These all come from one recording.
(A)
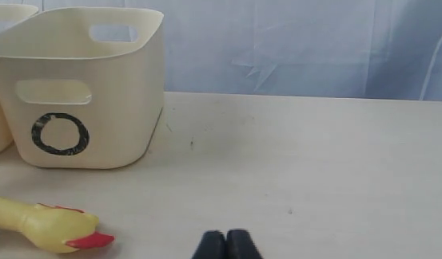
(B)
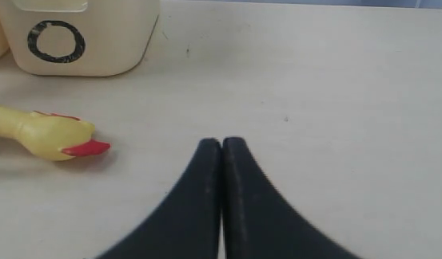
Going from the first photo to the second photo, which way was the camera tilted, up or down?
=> Down.
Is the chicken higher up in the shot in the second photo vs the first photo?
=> Yes.
